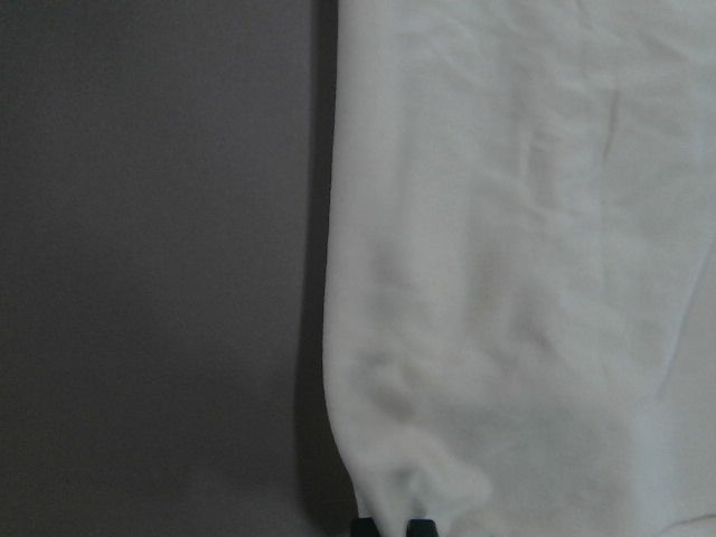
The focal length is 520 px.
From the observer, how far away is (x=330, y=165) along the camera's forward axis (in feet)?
0.55

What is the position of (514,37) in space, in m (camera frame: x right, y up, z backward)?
(0.055, 0.082, -0.182)

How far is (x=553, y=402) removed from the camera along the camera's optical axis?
0.17 m

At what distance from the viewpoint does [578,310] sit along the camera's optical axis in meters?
0.18

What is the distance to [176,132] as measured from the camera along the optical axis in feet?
0.51

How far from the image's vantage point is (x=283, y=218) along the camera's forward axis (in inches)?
6.36

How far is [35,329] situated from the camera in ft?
0.47

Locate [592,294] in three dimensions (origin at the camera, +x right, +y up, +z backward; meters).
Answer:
(0.083, -0.008, -0.183)

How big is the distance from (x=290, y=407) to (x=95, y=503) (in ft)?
0.20

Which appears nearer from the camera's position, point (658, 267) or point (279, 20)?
point (279, 20)

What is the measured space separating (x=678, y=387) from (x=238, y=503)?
161 millimetres

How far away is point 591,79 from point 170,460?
0.624 feet

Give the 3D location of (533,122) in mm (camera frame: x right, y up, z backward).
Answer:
(61, 52, -182)

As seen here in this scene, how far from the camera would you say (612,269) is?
0.611 feet

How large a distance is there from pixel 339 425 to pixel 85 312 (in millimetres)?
80

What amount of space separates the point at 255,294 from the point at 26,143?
0.08 meters

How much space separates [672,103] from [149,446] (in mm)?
217

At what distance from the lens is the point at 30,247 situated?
14.4cm

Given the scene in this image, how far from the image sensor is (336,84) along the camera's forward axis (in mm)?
168

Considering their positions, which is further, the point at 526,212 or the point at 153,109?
the point at 526,212
